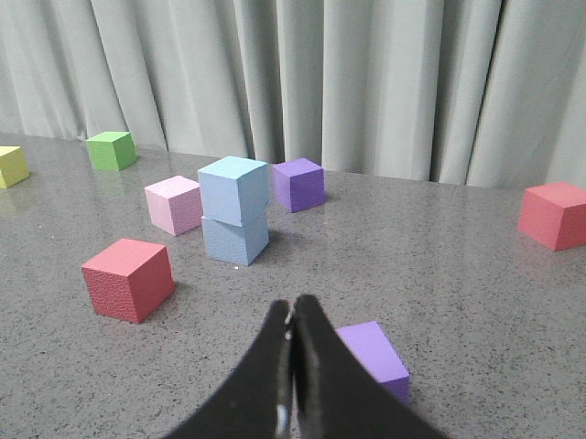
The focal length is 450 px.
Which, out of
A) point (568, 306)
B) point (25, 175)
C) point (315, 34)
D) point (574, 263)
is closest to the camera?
point (568, 306)

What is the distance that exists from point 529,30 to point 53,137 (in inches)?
41.39

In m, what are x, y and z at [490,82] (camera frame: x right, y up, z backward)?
(0.298, 0.188, -0.676)

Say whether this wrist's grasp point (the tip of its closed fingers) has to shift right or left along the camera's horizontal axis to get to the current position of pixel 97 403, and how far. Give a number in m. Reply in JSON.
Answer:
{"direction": "left", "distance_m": 0.165}

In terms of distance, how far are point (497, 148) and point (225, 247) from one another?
0.449 m

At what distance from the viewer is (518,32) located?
626mm

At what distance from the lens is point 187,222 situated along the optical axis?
0.644m

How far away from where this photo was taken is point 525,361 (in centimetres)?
39.8

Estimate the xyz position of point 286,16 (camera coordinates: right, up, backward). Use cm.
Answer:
(-0.7, 32.7, -76.7)

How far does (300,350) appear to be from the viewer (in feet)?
0.304

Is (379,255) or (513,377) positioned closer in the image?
(513,377)

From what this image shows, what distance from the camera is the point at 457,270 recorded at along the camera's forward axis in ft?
1.727

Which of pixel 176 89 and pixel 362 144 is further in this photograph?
pixel 176 89

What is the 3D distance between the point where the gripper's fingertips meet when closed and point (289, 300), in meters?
0.383

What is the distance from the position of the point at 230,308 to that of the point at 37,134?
93.1cm

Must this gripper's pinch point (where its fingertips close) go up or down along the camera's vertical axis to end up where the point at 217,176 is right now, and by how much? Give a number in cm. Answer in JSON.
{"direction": "up", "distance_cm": 6.9}

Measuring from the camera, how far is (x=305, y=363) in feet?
0.287

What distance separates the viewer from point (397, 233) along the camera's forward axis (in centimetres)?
61.1

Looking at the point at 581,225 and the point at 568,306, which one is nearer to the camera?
the point at 568,306

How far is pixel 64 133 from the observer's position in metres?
1.103

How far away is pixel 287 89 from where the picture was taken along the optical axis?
0.821 meters

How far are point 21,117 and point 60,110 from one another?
5.99 inches

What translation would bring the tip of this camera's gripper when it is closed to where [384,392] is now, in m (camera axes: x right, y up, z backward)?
(0.012, 0.002, 0.044)

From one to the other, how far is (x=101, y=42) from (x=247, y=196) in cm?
64.2

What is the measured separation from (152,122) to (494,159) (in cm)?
67.4

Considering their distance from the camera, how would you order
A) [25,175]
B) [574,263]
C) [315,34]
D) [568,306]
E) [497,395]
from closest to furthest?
[497,395]
[568,306]
[574,263]
[315,34]
[25,175]

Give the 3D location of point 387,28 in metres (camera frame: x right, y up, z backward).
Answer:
(0.153, 0.284, -0.714)
